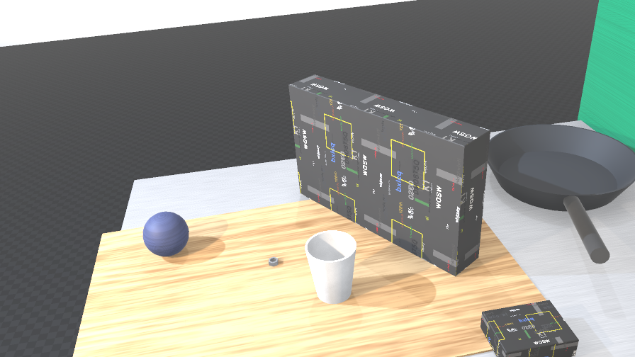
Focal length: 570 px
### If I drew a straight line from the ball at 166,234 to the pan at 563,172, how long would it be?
About 26.1 inches apart.

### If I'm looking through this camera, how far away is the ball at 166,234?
31.8 inches or so.

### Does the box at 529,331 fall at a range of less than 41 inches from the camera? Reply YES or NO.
YES

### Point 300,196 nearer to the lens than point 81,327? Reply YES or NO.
NO

